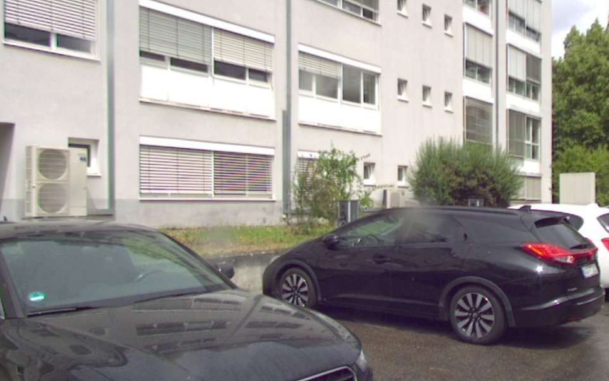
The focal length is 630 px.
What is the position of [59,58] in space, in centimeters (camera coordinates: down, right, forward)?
(-259, -490, 1341)

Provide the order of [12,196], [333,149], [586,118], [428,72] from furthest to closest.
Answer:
[586,118] > [428,72] > [333,149] > [12,196]

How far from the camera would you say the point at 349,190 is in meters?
16.6

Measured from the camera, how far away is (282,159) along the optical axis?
18.1 metres

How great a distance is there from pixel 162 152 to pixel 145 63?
203 centimetres

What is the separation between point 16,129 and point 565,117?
36.5 meters

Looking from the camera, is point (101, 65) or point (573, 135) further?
point (573, 135)

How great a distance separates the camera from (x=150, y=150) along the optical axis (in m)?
15.0

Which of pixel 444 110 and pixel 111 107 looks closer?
pixel 111 107

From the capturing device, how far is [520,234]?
6.38 metres

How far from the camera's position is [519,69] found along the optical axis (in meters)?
30.6

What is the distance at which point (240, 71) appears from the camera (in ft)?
63.5

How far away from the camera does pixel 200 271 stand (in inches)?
176

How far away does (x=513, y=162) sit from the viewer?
17947 mm

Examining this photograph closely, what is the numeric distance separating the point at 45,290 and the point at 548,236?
4.70 metres

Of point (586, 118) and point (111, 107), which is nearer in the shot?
point (111, 107)

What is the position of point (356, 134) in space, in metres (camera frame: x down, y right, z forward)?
(-1.81, 1.76, 20.69)

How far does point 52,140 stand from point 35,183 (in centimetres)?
124

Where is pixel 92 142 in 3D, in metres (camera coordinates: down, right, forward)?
(-1.00, -4.49, 14.08)

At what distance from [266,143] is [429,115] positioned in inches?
351

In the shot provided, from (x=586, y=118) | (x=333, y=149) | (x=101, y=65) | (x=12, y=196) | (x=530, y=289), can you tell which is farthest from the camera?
(x=586, y=118)

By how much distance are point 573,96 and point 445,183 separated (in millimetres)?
27512

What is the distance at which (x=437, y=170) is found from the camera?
17.1 meters
